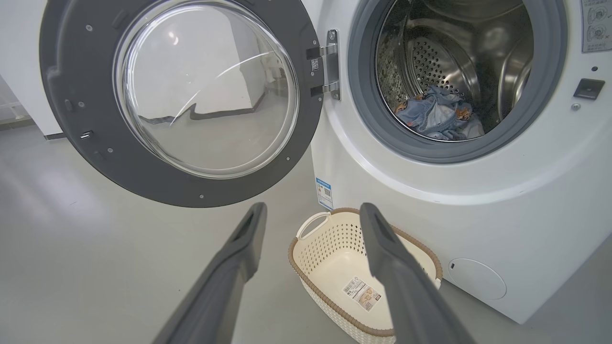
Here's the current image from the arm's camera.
The point at <369, 303> has a depth from the camera of 50.0 centimeters.
Between the point at <136, 332> and the point at <518, 109>, the more distant from the lens is the point at <136, 332>.
The scene depth at the point at <546, 26> is 23.5 centimeters.
